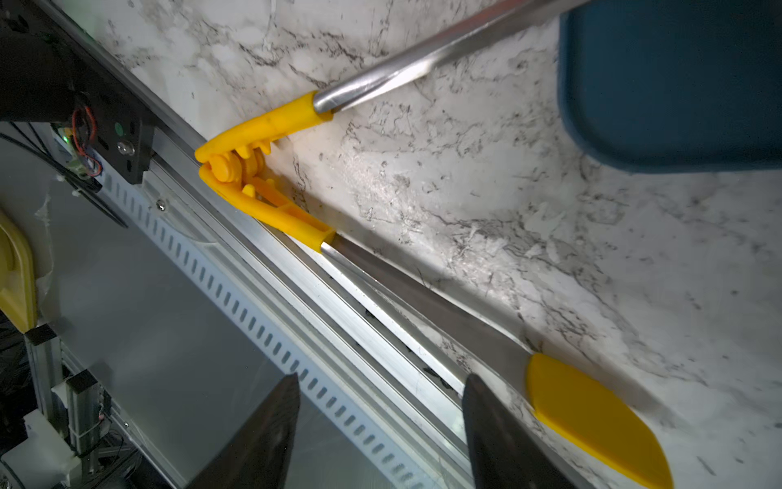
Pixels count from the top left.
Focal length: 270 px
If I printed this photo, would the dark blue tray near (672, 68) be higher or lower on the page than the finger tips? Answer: higher
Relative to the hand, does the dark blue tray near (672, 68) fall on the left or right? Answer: right
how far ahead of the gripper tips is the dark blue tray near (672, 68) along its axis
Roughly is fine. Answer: 6 cm
